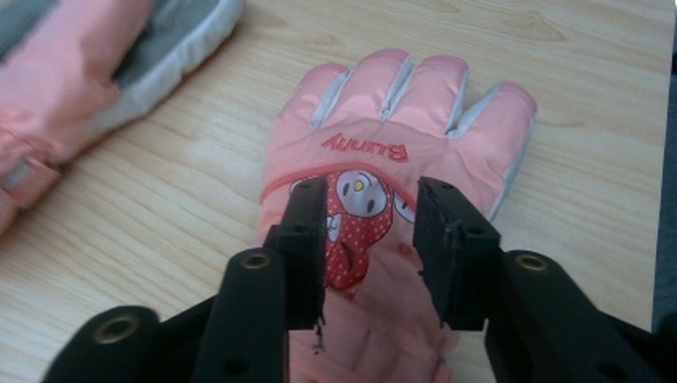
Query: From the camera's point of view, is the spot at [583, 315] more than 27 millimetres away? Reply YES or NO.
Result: YES
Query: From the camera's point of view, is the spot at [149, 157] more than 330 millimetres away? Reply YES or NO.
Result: NO
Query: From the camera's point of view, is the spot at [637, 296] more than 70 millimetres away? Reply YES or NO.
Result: YES
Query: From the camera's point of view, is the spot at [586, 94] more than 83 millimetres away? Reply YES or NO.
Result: YES
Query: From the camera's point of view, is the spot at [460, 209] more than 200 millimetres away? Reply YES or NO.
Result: NO
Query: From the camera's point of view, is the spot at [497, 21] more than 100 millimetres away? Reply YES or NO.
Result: YES
